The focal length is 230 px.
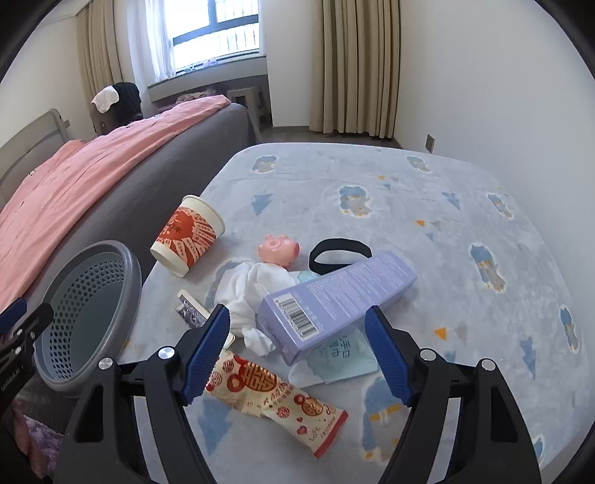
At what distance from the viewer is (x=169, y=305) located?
228 millimetres

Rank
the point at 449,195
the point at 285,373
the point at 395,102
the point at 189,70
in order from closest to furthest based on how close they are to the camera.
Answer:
the point at 285,373 → the point at 449,195 → the point at 395,102 → the point at 189,70

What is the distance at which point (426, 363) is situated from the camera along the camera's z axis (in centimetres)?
6.5

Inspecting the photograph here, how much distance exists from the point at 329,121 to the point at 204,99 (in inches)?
43.45

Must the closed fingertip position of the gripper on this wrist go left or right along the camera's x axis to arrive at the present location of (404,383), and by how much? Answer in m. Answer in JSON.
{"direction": "right", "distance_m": 0.036}

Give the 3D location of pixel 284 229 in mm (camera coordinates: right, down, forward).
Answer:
(-18, -26, 306)

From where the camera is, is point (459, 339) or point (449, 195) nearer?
point (459, 339)

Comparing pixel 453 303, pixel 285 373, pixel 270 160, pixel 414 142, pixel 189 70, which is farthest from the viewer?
pixel 189 70

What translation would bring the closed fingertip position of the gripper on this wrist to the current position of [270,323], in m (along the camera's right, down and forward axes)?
(-0.019, 0.012, 0.013)

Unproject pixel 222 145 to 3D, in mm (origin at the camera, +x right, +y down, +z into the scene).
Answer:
(-305, -420, 826)

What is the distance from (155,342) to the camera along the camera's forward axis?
0.640ft

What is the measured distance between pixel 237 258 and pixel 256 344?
0.126 metres

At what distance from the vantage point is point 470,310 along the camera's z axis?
0.200 meters

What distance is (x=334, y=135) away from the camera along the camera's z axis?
5.745 feet

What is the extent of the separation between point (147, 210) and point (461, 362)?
66.5 cm

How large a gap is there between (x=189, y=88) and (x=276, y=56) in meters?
1.027

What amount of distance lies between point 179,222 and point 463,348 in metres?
0.339

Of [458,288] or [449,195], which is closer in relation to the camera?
[458,288]

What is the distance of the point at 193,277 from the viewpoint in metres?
0.256

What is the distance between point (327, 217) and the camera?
0.320m

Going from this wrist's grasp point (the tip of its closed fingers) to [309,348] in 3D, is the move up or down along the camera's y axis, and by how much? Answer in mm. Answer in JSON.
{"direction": "down", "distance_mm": 24}

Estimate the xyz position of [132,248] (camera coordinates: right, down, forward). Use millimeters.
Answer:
(-393, -1, 437)

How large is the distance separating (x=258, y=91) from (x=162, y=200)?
6.038 ft

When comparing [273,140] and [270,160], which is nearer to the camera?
[270,160]

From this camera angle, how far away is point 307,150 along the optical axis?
0.490 m

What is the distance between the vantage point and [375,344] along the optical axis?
9.4cm

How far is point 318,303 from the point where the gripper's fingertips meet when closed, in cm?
2.6
